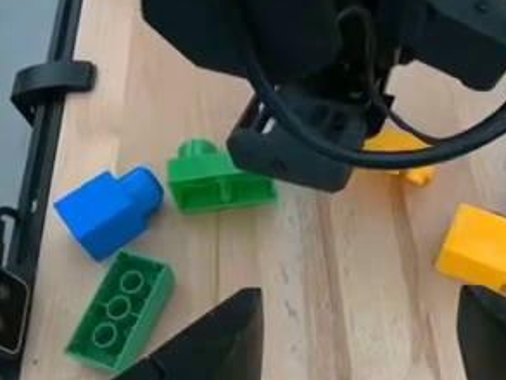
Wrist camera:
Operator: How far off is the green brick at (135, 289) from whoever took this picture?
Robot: 31.8 centimetres.
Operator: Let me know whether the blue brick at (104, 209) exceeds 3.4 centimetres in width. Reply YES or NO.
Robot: YES.
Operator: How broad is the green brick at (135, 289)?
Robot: 3.7 centimetres.
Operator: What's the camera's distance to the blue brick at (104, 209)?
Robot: 32.5 centimetres.
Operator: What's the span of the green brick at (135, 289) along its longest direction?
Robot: 6.4 centimetres.
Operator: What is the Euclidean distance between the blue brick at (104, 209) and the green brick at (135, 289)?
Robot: 5.0 centimetres.
